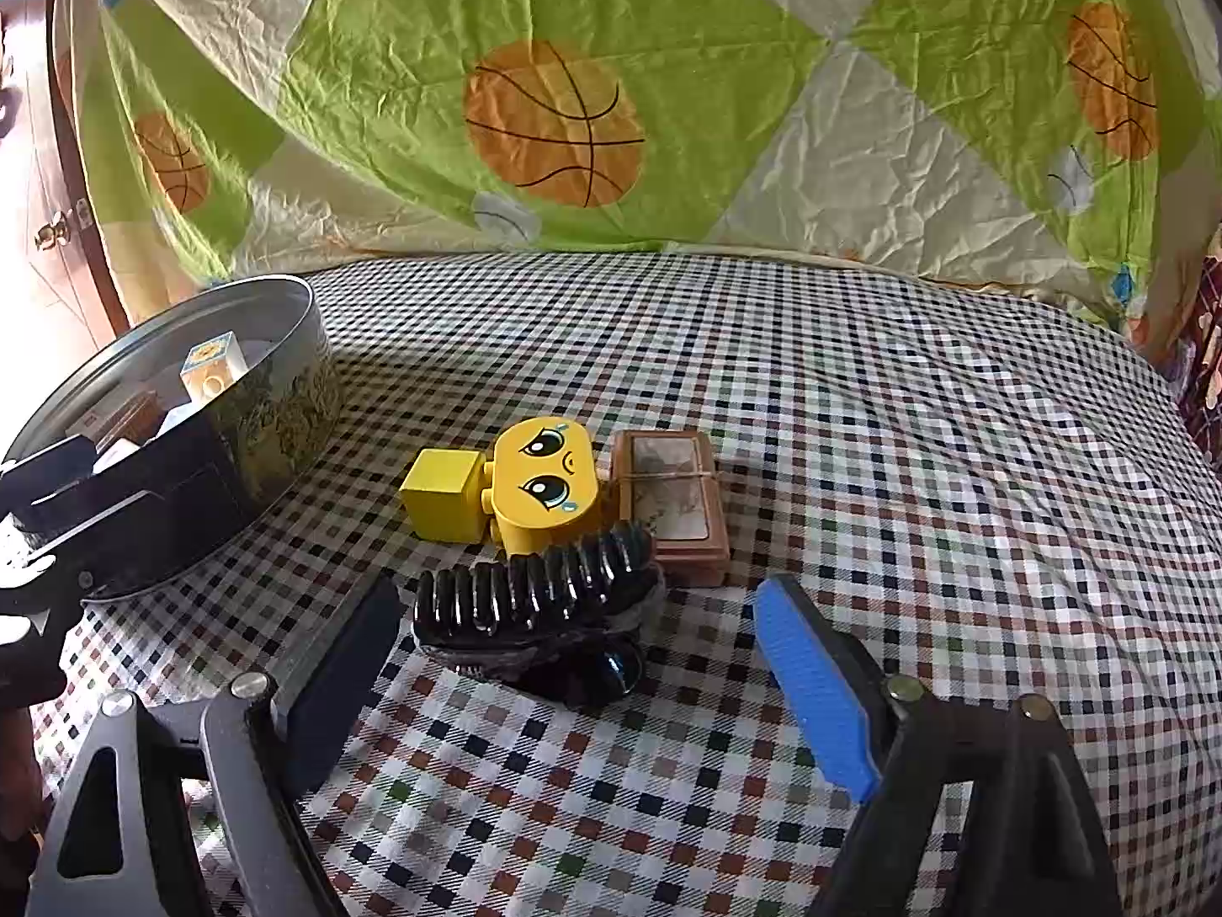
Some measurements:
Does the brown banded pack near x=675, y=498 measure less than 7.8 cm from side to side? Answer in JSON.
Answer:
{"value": true}
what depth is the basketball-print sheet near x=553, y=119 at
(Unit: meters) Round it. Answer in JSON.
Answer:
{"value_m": 0.38}
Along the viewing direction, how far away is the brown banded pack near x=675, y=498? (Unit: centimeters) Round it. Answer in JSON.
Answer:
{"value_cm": 19}
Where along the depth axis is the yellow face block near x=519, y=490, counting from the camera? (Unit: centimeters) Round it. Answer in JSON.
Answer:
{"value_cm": 18}
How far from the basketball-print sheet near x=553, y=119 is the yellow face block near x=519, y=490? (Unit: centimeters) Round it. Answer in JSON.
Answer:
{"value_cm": 35}
